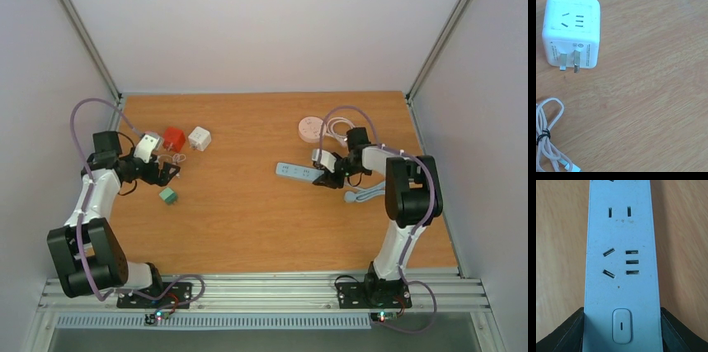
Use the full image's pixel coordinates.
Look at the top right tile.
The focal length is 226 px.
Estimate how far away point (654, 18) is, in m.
0.321
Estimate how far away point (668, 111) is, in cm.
27.0
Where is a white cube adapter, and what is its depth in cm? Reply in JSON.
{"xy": [571, 30], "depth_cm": 22.0}
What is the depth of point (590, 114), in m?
0.252
